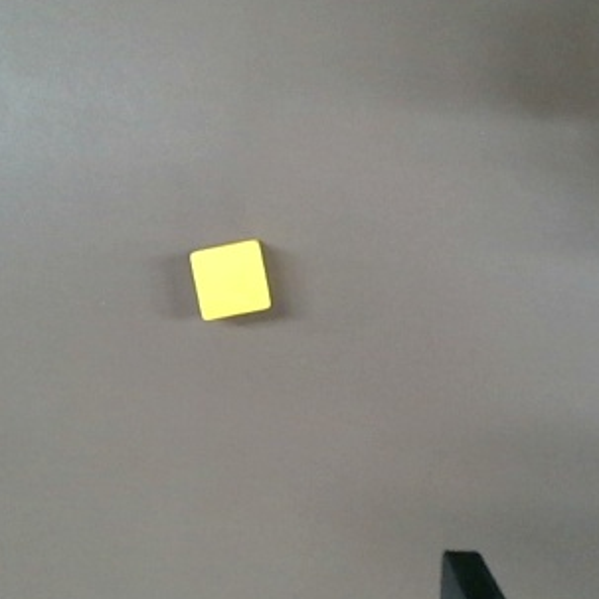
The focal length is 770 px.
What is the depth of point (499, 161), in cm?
57.9
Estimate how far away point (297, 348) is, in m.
0.595
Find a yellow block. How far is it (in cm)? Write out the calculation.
Location: (232, 283)
Endpoints: (194, 288), (270, 273)
Apparent size = √((270 − 194)² + (288 − 273)²) = 77 px
True size ≈ 5.5 cm
Distance = focal length × true size / apparent size = 770 × 5.5 / 77 = 55.0 cm
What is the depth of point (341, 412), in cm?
59.8
